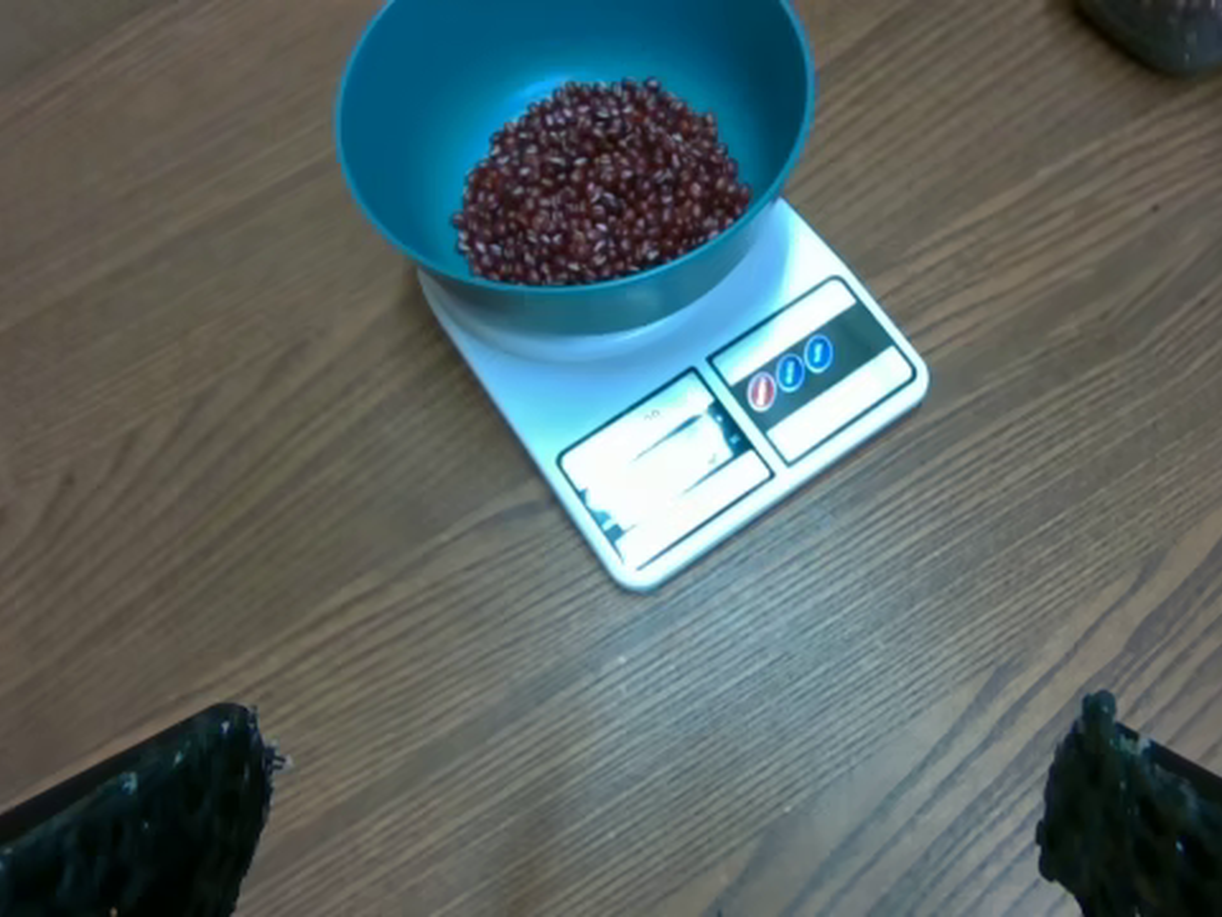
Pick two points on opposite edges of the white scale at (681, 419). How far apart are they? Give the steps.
Physical size ≈ 15.0 cm
Edge pixels: (522, 440), (821, 241)
Size in the image = √((821 − 522)² + (440 − 241)²) = 359 px
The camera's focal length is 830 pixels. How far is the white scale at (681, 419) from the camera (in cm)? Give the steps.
Distance from the camera = focal length × physical size / size in the image = 830 × 15.0 / 359 = 34.7 cm
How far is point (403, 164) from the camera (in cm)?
31.8
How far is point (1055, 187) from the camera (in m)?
0.380
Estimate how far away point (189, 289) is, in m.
0.390
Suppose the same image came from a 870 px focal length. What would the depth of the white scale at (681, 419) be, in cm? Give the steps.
Distance from the camera = focal length × physical size / size in the image = 870 × 15.0 / 359 = 36.4 cm
